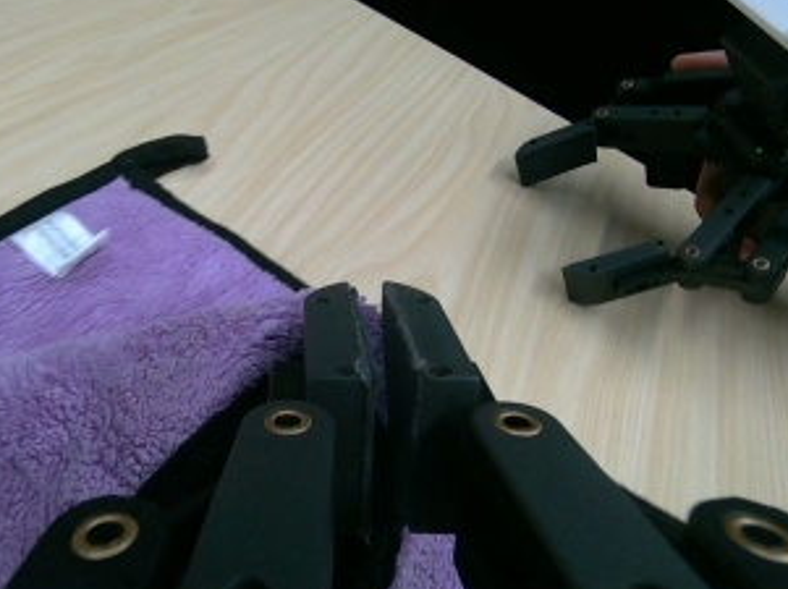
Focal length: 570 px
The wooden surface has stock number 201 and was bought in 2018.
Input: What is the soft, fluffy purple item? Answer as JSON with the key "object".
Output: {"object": "towel"}
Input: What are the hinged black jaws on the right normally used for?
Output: Gripping and picking up objects
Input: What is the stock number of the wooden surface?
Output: 201
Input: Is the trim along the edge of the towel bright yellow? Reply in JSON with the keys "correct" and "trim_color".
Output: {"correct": false, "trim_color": "black"}
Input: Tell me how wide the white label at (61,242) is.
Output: 2.2 centimeters
